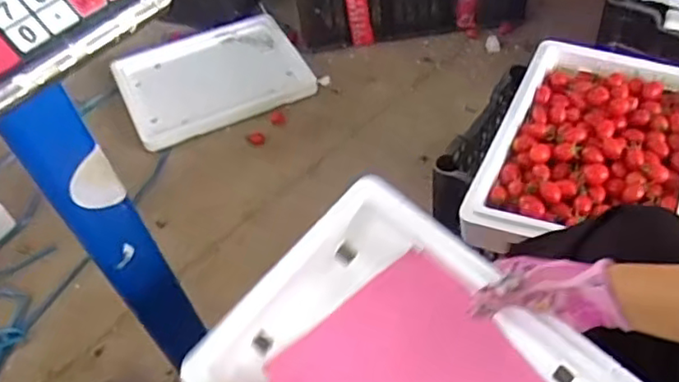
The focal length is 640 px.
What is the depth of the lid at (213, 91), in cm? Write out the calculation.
Edge pixels: (126, 110), (297, 48)
Real size ≈ 36.4 cm
Size in pixels = √((297 − 126)² + (110 − 48)²) = 182 px
Distance = focal length × real size / size in pixels = 640 × 36.4 / 182 = 128.0 cm
